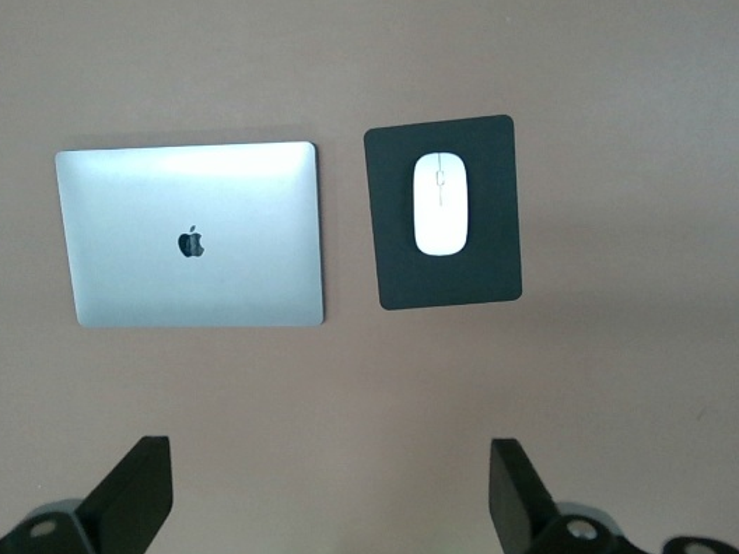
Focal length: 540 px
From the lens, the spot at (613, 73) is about 57.2 cm away.
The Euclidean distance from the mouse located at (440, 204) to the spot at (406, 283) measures 10.3 cm.
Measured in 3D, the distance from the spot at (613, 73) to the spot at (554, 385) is 35.8 cm.
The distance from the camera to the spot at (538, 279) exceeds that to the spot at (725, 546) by 52.5 cm.
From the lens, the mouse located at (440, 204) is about 58.7 cm away.
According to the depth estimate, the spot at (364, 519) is 70.5 cm from the camera.
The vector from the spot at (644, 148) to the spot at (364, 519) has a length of 55.9 cm.
